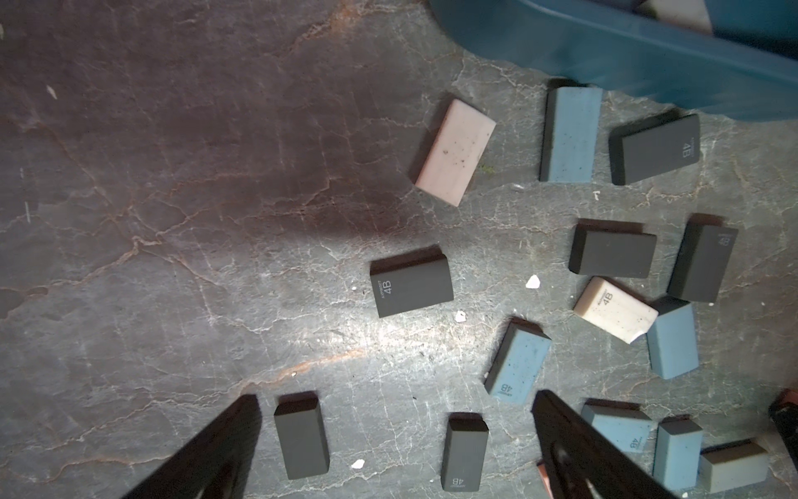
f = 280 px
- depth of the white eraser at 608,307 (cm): 16.8
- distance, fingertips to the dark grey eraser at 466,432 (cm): 11.1
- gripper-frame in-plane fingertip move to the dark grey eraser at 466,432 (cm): right 4.5, down 9.0
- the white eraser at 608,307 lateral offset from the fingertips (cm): right 12.8
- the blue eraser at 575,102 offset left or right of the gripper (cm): right 9.1
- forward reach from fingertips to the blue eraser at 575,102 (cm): 9.7
